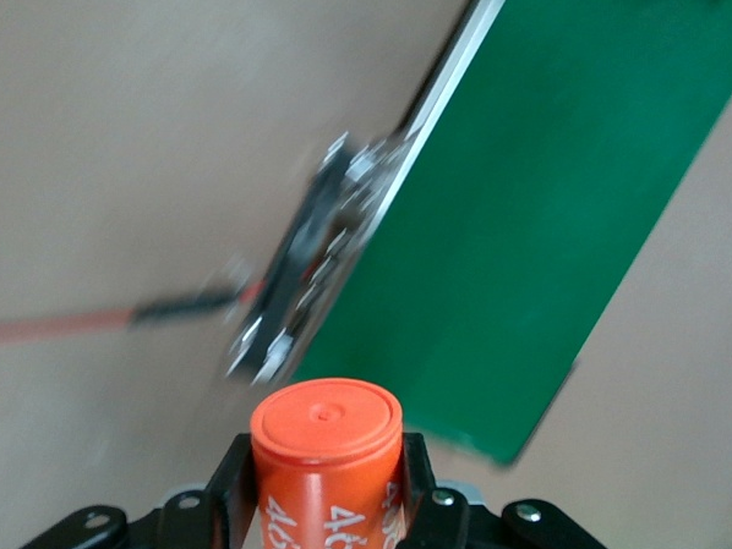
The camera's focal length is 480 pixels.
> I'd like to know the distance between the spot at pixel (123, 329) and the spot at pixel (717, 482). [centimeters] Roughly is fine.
55
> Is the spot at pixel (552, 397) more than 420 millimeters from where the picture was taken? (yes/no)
No
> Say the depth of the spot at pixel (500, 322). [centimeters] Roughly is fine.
25
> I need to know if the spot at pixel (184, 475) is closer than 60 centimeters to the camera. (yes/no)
Yes
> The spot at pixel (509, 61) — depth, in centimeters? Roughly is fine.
22
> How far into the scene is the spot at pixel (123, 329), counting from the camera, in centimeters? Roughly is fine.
26
